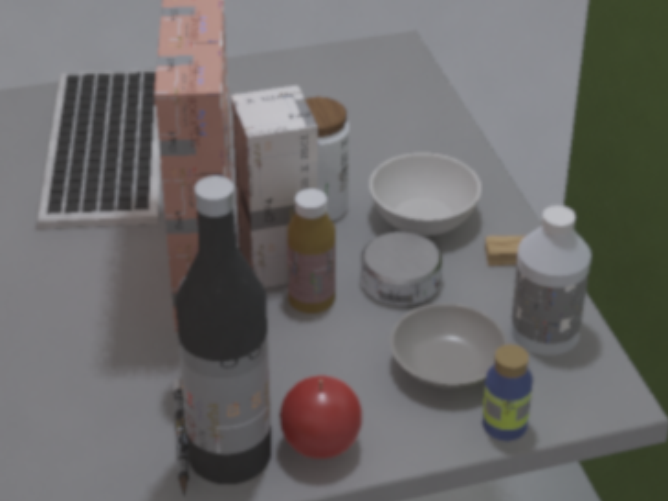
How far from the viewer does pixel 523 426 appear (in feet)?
4.296

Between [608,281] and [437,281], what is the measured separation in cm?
67.0

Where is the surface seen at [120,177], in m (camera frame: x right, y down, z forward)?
(-0.241, -0.083, 1.599)

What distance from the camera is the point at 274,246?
1.446 meters

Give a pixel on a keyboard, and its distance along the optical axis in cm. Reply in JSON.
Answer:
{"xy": [103, 153], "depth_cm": 164.0}

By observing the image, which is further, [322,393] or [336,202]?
[336,202]

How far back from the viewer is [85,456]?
1.298 meters

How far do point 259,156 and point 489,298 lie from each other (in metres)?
0.288

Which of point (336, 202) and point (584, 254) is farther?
point (336, 202)

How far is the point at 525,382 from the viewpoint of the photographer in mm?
1276

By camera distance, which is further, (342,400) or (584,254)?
(584,254)

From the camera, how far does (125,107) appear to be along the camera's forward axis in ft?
5.608

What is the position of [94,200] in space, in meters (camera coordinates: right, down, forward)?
(-0.265, -0.055, 1.568)

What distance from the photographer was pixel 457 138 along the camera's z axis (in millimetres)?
1689

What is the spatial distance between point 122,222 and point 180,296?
40.5 centimetres

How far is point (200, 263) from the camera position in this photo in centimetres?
114.4

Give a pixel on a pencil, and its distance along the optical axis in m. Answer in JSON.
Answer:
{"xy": [180, 435], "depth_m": 1.305}

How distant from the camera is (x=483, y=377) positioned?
1.335 metres

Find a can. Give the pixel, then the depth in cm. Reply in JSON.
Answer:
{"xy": [400, 268], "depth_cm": 144.7}

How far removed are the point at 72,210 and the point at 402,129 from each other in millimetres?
412

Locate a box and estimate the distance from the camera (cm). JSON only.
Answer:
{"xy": [189, 112], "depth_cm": 125.9}
